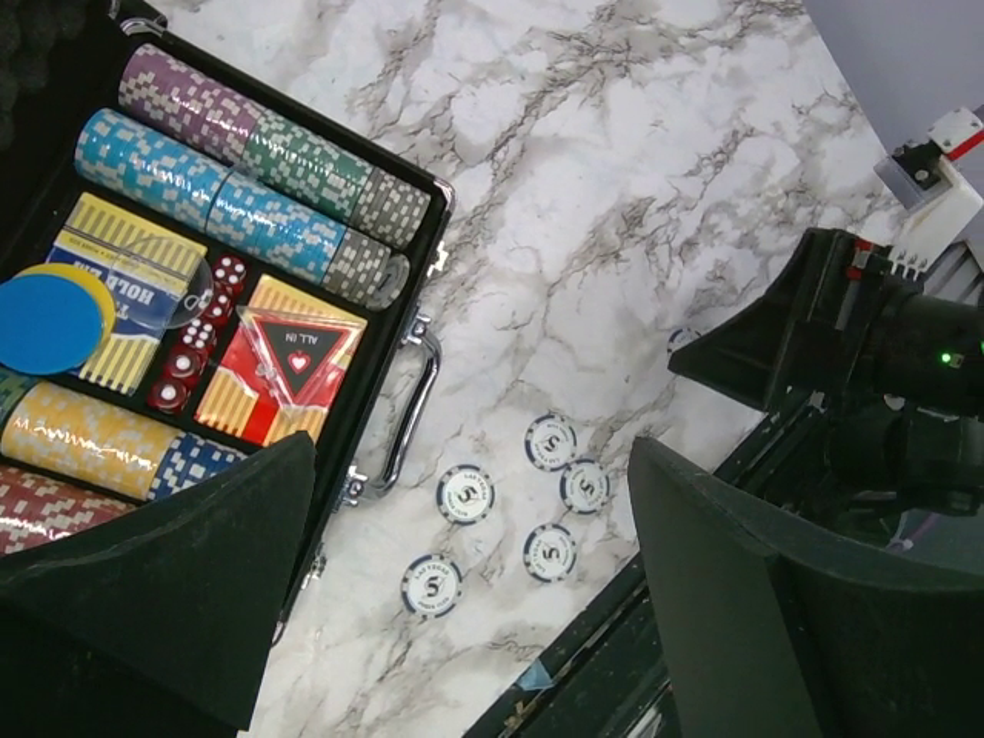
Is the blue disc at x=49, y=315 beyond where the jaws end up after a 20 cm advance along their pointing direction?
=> no
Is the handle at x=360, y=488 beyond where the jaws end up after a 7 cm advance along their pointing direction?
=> yes
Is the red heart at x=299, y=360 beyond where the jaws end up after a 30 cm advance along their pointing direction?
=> no
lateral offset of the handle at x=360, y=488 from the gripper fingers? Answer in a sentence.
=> Lining my fingers up with the handle at x=360, y=488 takes a sideways move of 7.3 cm left.
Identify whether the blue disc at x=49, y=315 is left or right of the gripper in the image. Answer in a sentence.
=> Relative to my fingers, the blue disc at x=49, y=315 is on my left.
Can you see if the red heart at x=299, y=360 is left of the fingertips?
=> yes
